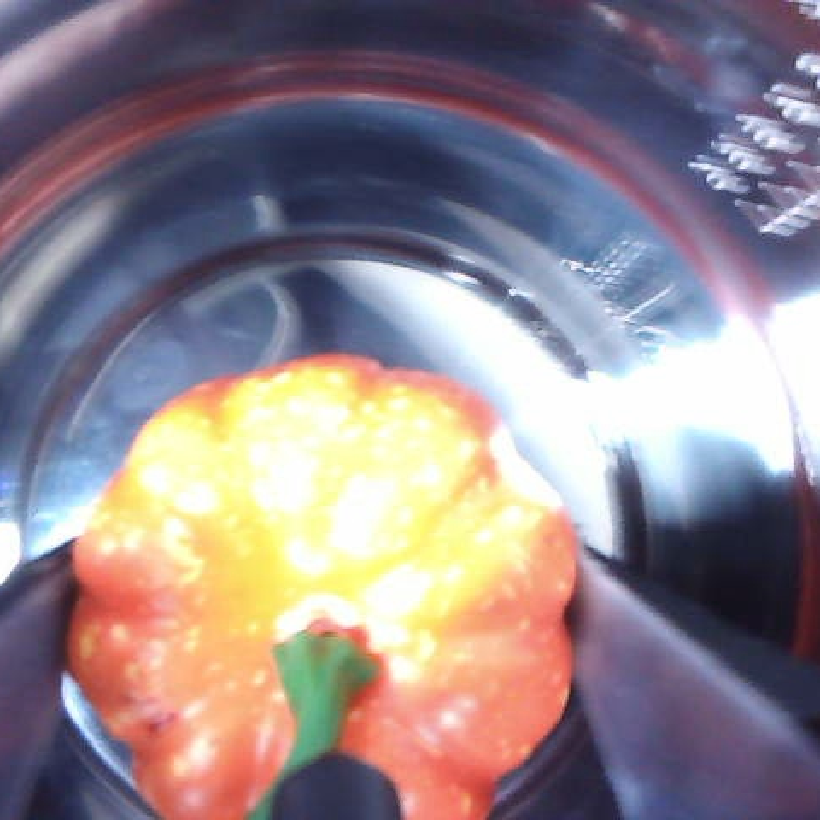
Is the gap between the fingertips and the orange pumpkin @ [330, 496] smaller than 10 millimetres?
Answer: No.
